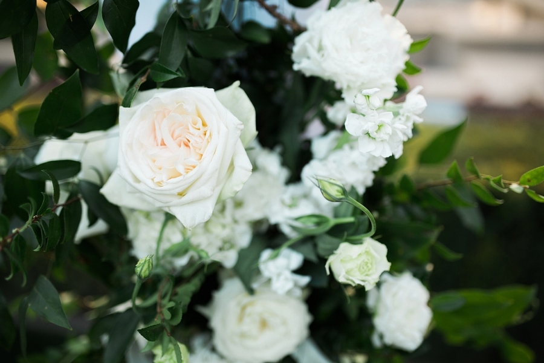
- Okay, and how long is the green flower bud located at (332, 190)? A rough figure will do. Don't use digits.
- twenty-five millimetres
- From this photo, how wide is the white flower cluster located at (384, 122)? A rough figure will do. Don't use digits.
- fifty-three millimetres
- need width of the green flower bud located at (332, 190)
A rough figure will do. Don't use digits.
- sixteen millimetres
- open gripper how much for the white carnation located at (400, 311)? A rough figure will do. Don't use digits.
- sixty-six millimetres
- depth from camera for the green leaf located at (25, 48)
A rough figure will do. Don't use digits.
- four hundred twenty-four millimetres
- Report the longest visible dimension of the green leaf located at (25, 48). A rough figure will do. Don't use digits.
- fifty-one millimetres
